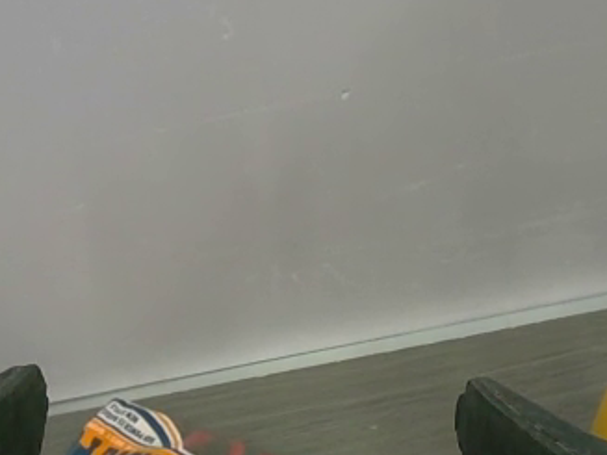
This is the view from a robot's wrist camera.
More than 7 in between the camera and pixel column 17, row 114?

Yes.

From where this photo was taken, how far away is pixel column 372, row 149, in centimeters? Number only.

51.9

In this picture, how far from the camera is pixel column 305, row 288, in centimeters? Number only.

59.1

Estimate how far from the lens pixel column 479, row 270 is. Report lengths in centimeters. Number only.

61.1

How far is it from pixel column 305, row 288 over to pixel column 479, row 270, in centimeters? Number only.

14.6

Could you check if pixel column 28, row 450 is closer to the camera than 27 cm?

Yes.

